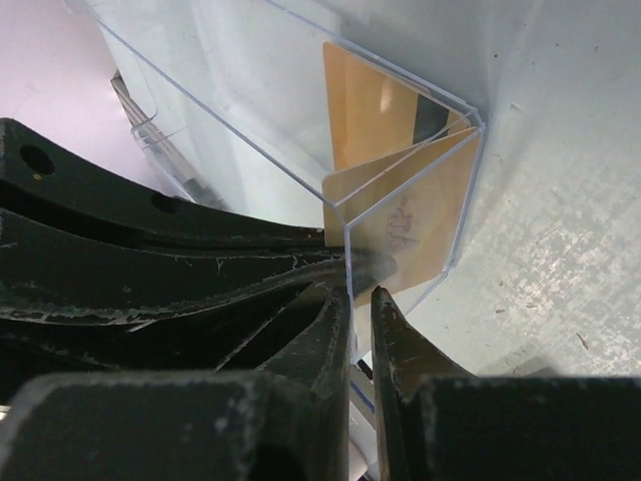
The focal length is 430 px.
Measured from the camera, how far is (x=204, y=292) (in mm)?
117

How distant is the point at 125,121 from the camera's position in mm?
698

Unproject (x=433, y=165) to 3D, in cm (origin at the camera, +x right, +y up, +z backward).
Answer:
(3.5, 2.3, -13.1)

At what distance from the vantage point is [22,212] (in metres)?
0.099

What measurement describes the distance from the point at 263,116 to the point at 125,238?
17.5cm

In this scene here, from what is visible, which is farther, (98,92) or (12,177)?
(98,92)

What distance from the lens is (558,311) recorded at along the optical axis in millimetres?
151

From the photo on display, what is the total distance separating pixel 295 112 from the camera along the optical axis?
0.232 metres

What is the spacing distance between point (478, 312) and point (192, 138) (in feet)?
1.138

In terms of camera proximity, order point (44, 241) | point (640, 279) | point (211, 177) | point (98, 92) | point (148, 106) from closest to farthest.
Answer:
point (44, 241), point (640, 279), point (211, 177), point (148, 106), point (98, 92)

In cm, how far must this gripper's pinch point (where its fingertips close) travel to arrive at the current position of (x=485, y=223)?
5.4

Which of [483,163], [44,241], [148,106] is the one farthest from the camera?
[148,106]

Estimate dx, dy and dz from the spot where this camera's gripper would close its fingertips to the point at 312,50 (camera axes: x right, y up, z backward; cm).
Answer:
(-1.8, 10.0, -3.9)

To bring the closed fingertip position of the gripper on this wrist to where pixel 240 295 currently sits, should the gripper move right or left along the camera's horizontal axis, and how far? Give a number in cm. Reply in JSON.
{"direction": "left", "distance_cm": 3.7}

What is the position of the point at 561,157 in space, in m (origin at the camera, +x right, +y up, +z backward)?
(0.069, 0.024, -0.116)

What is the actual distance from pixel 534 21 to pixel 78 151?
0.717 m

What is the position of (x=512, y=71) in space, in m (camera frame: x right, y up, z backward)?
(0.053, 0.047, -0.114)

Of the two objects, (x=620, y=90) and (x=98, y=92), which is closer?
(x=620, y=90)

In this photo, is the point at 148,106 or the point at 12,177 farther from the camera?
the point at 148,106

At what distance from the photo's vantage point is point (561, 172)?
119 mm

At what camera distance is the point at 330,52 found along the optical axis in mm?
174

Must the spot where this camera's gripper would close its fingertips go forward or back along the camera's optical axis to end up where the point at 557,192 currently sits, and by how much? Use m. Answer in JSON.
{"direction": "back", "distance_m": 0.025}

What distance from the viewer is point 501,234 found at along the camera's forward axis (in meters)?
0.154

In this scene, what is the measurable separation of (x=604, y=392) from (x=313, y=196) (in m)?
0.251

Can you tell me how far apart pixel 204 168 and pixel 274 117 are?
0.778ft

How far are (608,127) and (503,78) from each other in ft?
0.105

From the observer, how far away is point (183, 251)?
0.402ft
